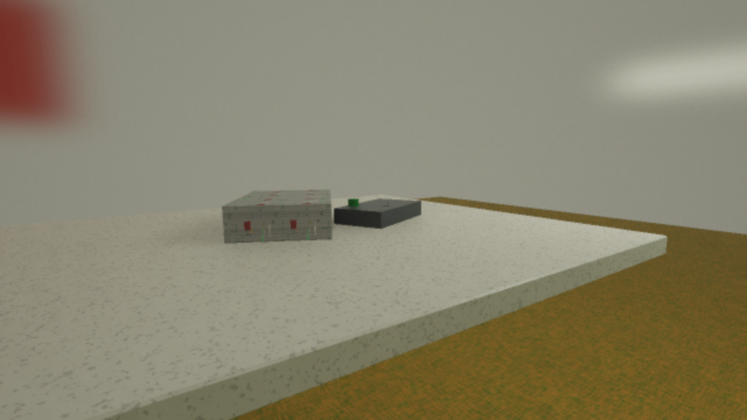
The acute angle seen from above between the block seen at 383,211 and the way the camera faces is 31°.
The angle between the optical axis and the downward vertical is 82°.
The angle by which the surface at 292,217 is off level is 90°.
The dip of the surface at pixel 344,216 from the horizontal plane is 90°.
